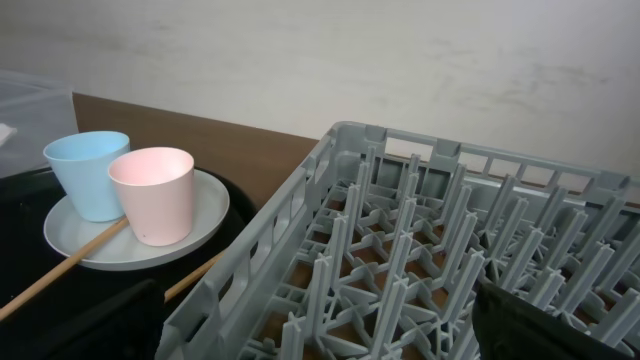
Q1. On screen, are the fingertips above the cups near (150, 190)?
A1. no

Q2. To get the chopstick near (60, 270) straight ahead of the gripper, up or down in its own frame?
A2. down

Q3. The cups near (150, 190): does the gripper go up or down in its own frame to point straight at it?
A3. down

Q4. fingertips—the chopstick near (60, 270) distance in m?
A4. roughly 0.290 m

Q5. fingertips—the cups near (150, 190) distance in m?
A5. roughly 0.242 m

